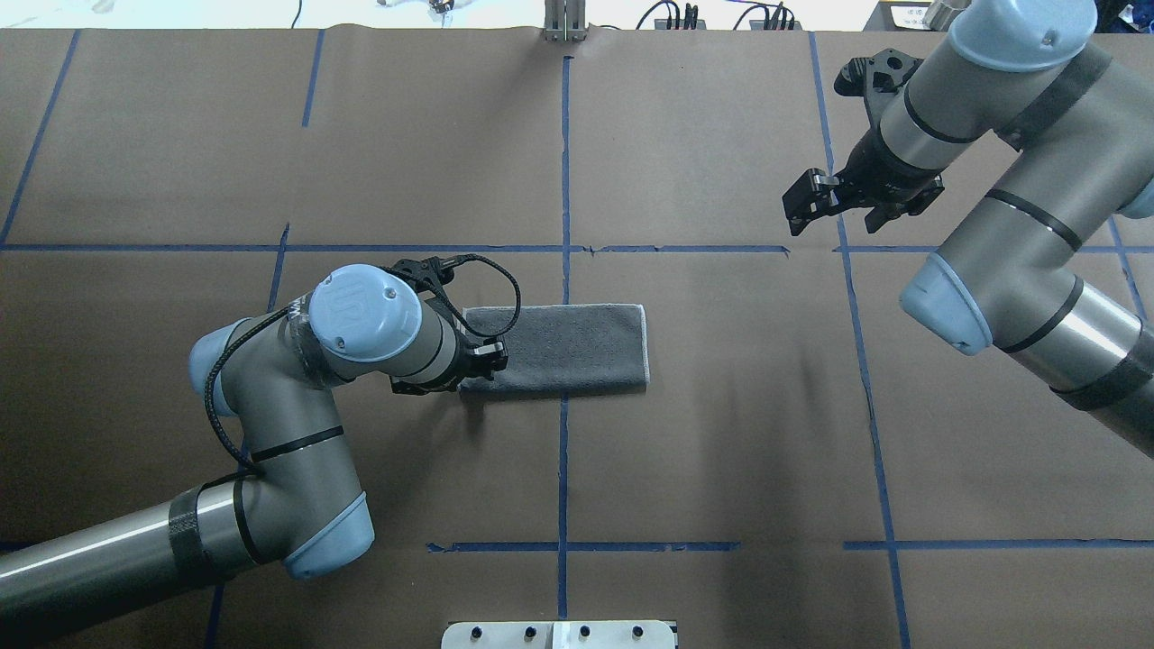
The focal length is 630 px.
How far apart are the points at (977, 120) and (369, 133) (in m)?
0.80
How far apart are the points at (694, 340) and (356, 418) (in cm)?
45.5
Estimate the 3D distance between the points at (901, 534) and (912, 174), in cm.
44.6
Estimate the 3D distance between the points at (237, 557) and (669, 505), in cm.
47.1
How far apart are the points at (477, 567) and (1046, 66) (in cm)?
71.2
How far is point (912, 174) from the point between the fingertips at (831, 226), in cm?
16.1
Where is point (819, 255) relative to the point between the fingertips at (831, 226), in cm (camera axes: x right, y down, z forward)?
5.1, 1.5, 17.0
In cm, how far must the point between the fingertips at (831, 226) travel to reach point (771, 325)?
17.9
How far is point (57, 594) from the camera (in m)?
0.46
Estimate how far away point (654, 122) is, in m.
0.98
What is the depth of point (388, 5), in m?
1.20
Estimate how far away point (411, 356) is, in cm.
54.6
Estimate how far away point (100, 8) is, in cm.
119.4
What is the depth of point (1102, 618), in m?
0.73
